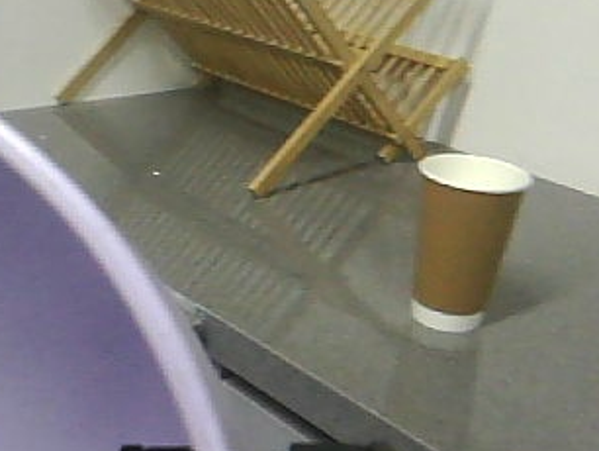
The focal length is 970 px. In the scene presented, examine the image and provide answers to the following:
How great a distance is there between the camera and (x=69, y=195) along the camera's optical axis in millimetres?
101

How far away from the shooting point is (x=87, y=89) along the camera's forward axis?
1404mm

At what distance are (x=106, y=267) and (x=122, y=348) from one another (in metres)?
0.040

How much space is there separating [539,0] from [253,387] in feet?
2.242

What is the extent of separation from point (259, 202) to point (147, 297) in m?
0.970

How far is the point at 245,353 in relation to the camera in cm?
78.1

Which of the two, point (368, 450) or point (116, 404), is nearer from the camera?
point (368, 450)

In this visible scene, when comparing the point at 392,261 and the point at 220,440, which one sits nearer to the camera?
the point at 220,440

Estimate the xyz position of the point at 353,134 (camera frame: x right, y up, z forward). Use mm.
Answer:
(74, 125, 1346)

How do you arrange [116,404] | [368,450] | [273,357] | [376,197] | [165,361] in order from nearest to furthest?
[165,361] < [368,450] < [116,404] < [273,357] < [376,197]

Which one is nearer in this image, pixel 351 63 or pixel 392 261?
pixel 392 261

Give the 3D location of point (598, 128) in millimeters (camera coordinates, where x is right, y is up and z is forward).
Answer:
(360, 116, 1198)

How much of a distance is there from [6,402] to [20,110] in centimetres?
124.0

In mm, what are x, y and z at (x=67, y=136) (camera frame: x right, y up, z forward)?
(-296, 114, 1230)

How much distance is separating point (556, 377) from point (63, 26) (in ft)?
2.876

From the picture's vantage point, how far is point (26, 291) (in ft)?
0.449

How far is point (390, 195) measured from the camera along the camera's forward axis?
1132 mm

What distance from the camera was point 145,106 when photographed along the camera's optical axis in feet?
4.611

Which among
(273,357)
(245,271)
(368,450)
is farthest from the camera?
(245,271)

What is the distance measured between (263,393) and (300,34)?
1.618 feet

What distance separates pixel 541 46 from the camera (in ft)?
4.044

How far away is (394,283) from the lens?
898 millimetres

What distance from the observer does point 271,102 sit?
1.456 metres
